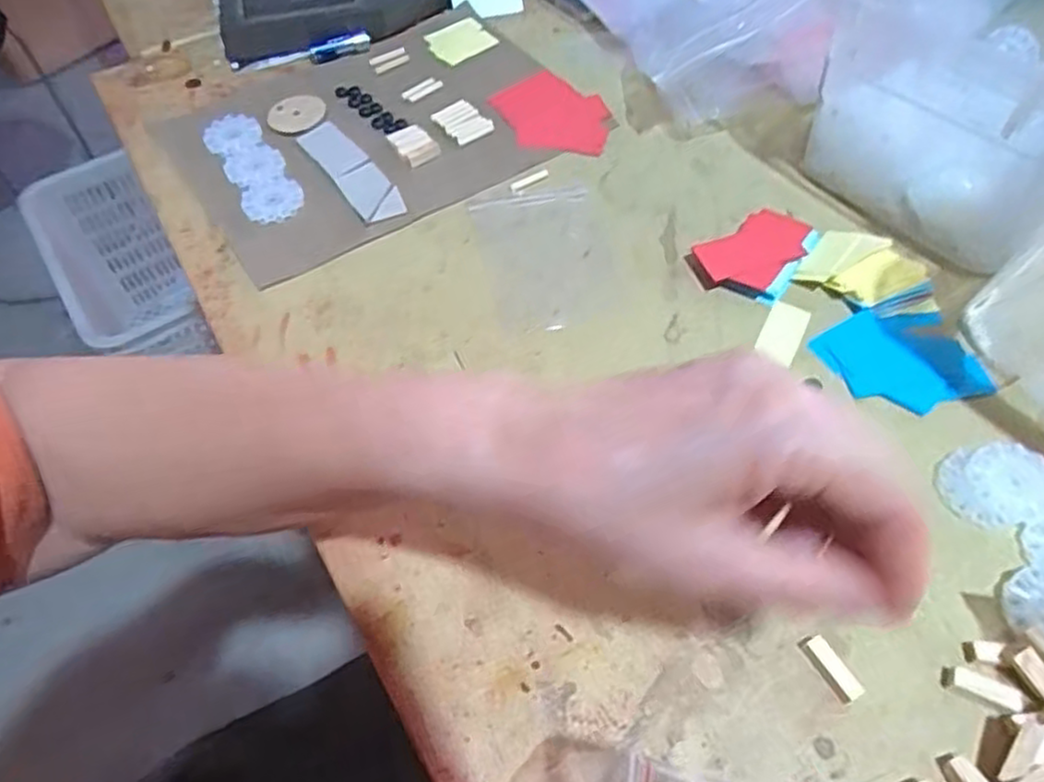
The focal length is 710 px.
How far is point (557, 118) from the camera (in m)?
0.522
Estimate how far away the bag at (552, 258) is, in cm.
44.6
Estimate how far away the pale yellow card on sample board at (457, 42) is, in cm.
58.5
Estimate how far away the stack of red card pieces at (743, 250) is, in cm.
42.9
